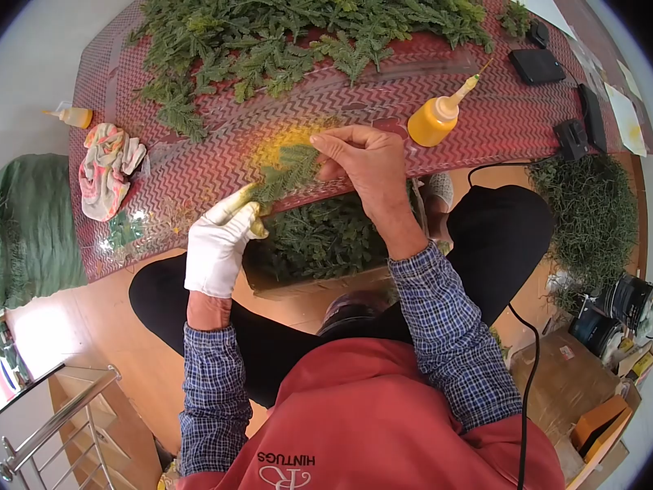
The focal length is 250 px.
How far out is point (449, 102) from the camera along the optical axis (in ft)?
0.718

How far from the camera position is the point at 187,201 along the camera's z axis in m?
0.385

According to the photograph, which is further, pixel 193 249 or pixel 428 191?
pixel 428 191

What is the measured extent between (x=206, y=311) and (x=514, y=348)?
117.1 centimetres

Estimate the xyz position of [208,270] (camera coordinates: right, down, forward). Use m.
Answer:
(-0.126, 0.027, 0.246)

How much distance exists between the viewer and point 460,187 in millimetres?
681

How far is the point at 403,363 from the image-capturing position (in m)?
0.316

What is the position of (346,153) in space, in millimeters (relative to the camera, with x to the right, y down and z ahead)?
(20, -91, 238)

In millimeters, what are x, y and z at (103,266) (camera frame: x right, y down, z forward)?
(-560, 43, 444)

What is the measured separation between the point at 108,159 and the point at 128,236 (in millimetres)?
175

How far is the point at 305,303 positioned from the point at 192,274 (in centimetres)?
59.8

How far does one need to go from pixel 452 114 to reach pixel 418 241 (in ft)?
0.509

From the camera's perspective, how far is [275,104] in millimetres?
347

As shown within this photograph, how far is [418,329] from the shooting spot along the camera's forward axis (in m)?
0.292

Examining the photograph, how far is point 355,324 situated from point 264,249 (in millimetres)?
275

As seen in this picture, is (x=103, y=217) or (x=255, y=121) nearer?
(x=255, y=121)

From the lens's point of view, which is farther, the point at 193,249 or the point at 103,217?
the point at 103,217

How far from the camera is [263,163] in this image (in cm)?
36.2

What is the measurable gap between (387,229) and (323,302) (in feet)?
1.958

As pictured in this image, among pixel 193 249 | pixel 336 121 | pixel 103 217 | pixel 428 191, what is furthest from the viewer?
pixel 428 191

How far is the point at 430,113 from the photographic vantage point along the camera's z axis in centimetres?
25.5

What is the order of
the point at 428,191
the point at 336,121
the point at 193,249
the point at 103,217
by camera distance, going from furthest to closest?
1. the point at 428,191
2. the point at 103,217
3. the point at 336,121
4. the point at 193,249

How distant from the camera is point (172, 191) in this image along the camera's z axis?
1.265 ft
